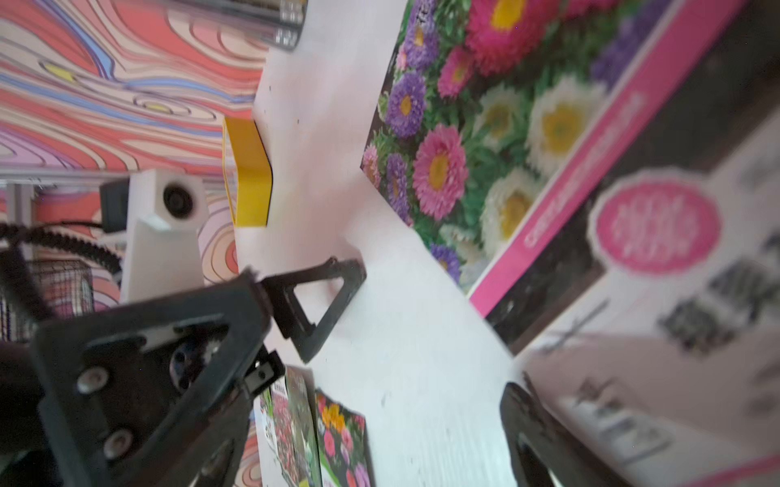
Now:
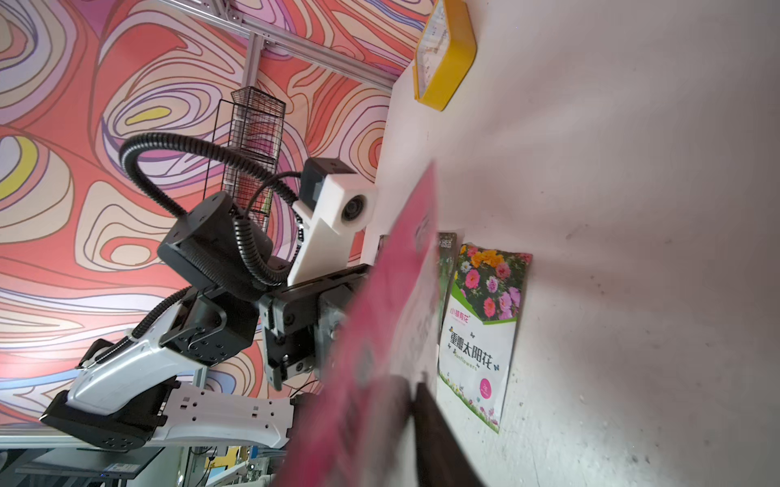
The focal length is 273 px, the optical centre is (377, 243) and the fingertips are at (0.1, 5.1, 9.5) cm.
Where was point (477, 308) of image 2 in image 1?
[342, 482]
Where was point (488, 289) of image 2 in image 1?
[344, 459]
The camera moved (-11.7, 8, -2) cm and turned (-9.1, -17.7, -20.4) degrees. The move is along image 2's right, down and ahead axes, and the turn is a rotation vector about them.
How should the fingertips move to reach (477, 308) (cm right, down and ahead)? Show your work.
Match in image 1: (342, 482)
Lens distortion: small
Without the rotation = (342, 482) rotated by (9.1, 17.7, 20.4) degrees = (361, 400)
Disparity in x = 361 - 477 = -116 px
Pixels from centre = 361 - 377 = -16 px
Depth = (focal length * move right - pixels from centre * move ahead) / disparity = (273 * (-11.7) - (-16) * (-2)) / (-116) = (-3194.1 - 32) / (-116) = -3226.1 / (-116) = 27.8 cm
Right of the camera ~ 10.2 cm
Down from the camera ~ 6.2 cm
From the fingertips = (right, down, depth) - fingertips = (10.2, 6.2, 27.8) - (0.1, 5.1, 9.5) = (10.1, 1.1, 18.3) cm
Between the fingers? no
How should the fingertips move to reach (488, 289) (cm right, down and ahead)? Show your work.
Match in image 1: (344, 459)
Lens distortion: small
Without the rotation = (344, 459) rotated by (9.1, 17.7, 20.4) degrees = (369, 385)
Disparity in x = 369 - 488 = -119 px
Pixels from centre = 369 - 377 = -8 px
Depth = (focal length * move right - pixels from centre * move ahead) / disparity = (273 * (-11.7) - (-8) * (-2)) / (-119) = (-3194.1 - 16) / (-119) = -3210.1 / (-119) = 27.0 cm
Right of the camera ~ 11.0 cm
Down from the camera ~ 4.3 cm
From the fingertips = (right, down, depth) - fingertips = (11.0, 4.3, 27.0) - (0.1, 5.1, 9.5) = (10.9, -0.8, 17.5) cm
Between the fingers? no
